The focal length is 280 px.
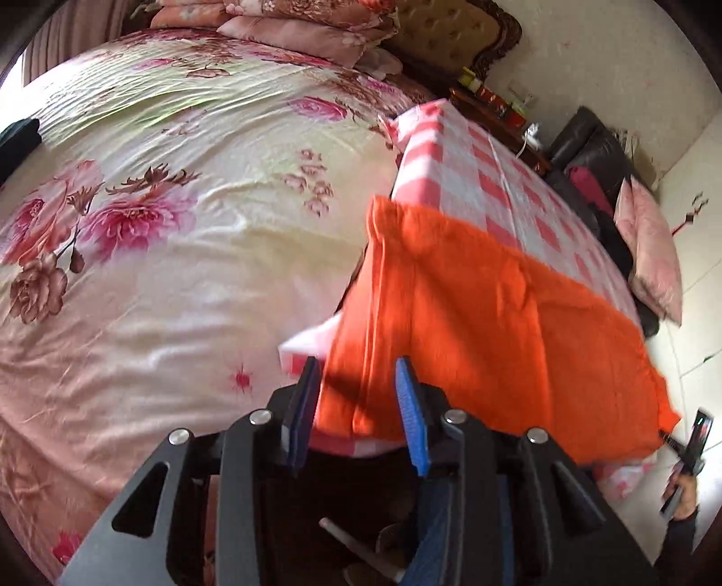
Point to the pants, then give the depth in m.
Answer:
(488,316), 0.185 m

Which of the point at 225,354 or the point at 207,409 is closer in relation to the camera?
the point at 207,409

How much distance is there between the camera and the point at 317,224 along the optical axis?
1.146 feet

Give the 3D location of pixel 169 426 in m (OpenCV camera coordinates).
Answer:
(-0.160, 0.109, 0.173)

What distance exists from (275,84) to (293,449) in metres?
0.780

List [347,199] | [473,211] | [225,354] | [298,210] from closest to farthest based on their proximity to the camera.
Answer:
[225,354], [473,211], [298,210], [347,199]

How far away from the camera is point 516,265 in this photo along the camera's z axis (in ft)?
0.739

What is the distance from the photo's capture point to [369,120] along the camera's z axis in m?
0.582

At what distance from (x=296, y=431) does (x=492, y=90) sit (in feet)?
5.764

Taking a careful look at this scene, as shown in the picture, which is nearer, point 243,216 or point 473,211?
point 473,211

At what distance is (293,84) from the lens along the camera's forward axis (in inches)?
22.34

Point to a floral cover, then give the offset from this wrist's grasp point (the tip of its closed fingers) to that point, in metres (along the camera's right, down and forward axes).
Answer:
(158, 226), offset (-0.232, -0.116, 0.118)

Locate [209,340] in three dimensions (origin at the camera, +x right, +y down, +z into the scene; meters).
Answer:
(-0.138, 0.039, 0.224)

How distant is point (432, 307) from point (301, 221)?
0.239 m

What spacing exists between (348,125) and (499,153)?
1.064 feet

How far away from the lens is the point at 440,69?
105.0 centimetres

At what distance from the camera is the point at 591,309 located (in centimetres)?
29.7

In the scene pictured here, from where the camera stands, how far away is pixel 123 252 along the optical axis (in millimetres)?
215

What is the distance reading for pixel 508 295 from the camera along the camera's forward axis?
0.207m
